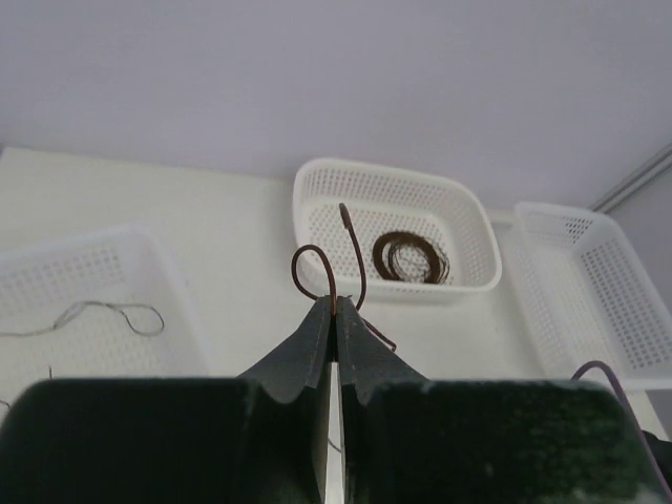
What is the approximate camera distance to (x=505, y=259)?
31.43 inches

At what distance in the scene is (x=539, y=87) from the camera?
0.638 meters

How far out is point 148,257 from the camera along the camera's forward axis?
531 millimetres

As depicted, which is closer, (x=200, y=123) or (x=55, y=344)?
(x=55, y=344)

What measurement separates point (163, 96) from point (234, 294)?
30.6 centimetres

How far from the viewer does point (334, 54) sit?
562 mm

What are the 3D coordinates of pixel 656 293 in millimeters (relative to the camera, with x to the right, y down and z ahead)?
(604, 52, 731)

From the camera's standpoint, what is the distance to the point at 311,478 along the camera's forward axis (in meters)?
0.066

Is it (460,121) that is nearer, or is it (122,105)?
(122,105)

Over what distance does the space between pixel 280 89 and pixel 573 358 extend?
0.589m

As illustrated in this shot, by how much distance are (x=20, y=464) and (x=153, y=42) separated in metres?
0.613

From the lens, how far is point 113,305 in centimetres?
55.9

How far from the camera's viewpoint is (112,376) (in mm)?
523

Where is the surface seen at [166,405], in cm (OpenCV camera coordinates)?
(-1.2, 1.1, 3.2)

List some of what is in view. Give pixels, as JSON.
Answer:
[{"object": "thin strand", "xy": [108, 305]}]

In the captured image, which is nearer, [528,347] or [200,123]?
[200,123]

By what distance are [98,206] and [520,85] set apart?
0.682m

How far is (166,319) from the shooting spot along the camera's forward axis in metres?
0.547
